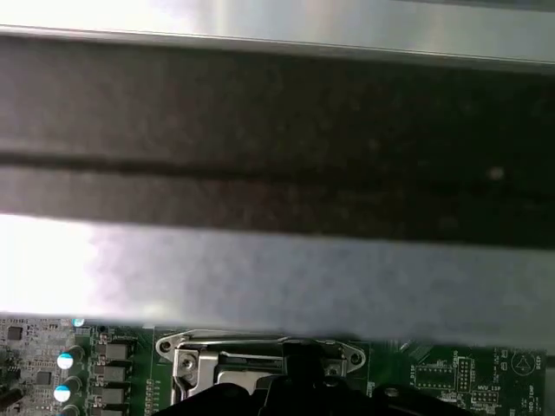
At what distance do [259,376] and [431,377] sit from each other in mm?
86

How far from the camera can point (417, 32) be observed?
18.0cm

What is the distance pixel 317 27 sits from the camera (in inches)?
7.15

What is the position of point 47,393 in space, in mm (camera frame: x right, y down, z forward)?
(-113, 89, 167)

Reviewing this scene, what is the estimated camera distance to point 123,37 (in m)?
0.18

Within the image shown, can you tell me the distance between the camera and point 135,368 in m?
0.17

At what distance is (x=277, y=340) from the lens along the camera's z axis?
0.541 ft

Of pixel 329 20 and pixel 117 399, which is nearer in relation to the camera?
pixel 117 399

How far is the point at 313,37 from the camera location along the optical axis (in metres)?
0.18

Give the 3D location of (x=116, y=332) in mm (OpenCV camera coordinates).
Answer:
(-80, 59, 168)

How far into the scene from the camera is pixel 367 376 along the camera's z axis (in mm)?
169

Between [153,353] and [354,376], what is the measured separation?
100mm

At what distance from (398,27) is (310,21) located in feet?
0.15

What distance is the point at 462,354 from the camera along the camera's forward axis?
170 millimetres

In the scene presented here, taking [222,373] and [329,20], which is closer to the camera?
[222,373]

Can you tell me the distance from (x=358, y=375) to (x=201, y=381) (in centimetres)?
7.6

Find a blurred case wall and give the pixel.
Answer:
[277, 130]
